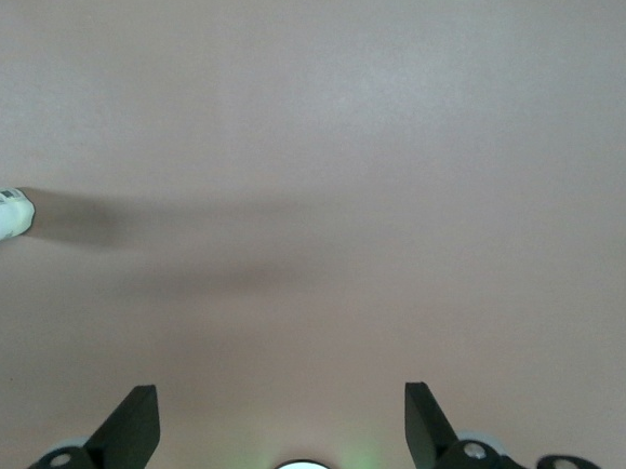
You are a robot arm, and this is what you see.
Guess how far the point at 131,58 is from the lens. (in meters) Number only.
0.573

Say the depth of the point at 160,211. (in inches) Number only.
24.4

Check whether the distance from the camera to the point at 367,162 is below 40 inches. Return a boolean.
true

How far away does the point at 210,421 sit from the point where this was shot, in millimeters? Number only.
701

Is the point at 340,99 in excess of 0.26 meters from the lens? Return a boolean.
true

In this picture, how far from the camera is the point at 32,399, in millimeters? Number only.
697

